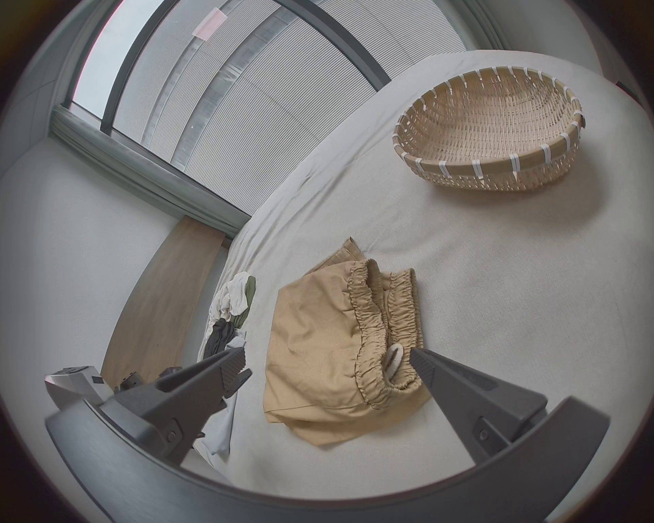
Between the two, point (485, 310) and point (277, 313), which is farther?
point (277, 313)

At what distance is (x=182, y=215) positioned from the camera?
1.155 m

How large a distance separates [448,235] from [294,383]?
25.1 centimetres

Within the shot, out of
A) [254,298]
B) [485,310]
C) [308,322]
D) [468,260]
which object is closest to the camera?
[485,310]

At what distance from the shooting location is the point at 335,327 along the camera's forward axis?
21.0 centimetres

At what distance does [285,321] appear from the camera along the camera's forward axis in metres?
0.285

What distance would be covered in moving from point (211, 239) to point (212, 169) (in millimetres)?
544

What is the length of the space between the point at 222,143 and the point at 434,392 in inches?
58.87

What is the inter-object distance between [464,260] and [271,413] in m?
0.307

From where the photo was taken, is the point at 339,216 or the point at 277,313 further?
the point at 339,216

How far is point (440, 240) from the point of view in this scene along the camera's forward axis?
186mm

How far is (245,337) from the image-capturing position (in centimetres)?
45.8

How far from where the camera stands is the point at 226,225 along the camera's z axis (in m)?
1.316

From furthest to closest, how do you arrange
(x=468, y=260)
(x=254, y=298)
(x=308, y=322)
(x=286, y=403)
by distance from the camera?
1. (x=254, y=298)
2. (x=308, y=322)
3. (x=286, y=403)
4. (x=468, y=260)

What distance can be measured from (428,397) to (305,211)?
0.506 metres

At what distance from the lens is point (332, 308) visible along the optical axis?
8.89 inches

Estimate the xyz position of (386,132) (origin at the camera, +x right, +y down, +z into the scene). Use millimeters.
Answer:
(167, -358, 404)

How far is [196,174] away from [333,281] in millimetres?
1500

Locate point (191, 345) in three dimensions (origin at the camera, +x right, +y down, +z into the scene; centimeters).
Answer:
(-75.8, 46.9, 78.0)

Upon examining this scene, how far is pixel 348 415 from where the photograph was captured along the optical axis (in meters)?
0.123

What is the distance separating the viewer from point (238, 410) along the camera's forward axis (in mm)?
322

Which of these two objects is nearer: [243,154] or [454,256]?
[454,256]

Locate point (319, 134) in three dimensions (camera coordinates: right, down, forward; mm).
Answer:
(-44, -846, 1014)
